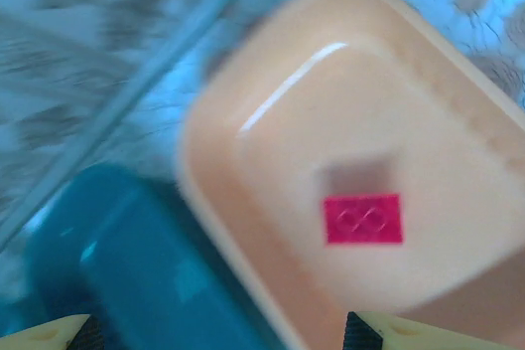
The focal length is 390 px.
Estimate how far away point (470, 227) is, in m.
0.236
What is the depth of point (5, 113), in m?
0.337
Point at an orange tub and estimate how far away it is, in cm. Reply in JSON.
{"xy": [345, 98], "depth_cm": 26.9}
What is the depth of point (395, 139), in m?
0.256
